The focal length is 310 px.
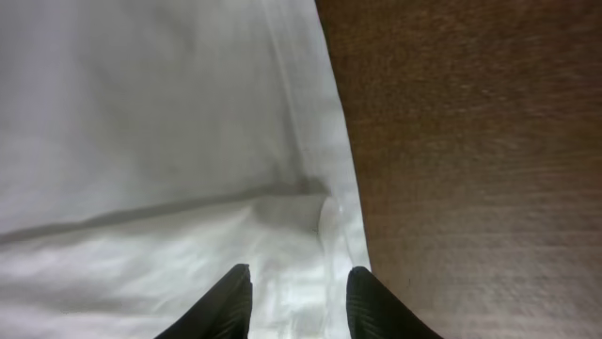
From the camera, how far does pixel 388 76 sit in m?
0.117

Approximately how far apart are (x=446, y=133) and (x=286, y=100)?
63 millimetres

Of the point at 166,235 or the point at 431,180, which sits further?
the point at 166,235

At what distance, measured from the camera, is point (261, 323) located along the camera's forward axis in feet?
0.451

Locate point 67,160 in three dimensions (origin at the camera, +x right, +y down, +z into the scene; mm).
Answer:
(-116, -4, 151)

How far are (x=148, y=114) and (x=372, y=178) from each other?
10.4cm

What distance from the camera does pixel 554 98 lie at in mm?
107

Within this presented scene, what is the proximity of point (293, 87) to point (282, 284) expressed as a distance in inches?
3.33

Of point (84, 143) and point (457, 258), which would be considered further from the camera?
point (84, 143)

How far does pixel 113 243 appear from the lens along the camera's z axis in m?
0.151

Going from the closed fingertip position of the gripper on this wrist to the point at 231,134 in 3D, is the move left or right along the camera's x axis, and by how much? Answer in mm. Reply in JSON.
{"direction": "left", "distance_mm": 29}

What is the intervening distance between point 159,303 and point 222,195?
0.066 m

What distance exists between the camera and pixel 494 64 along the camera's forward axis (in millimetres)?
109

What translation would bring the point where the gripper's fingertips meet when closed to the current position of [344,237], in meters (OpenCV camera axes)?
(0.019, -0.006, 0.032)

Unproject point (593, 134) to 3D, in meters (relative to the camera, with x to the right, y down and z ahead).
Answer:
(0.103, -0.012, 0.106)

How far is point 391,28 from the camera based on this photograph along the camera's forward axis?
0.375 ft

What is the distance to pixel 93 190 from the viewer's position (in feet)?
0.494

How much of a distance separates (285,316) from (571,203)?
120 mm

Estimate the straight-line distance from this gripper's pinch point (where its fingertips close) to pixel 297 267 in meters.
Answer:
0.037

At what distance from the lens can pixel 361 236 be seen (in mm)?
126

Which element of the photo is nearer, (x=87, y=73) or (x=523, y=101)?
(x=523, y=101)

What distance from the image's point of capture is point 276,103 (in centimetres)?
12.7

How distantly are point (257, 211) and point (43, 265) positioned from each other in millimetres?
126

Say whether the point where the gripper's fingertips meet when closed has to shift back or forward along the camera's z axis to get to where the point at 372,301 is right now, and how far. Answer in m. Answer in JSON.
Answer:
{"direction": "back", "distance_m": 0.026}

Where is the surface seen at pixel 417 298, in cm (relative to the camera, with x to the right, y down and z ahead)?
(4.9, 5.3, 12.5)
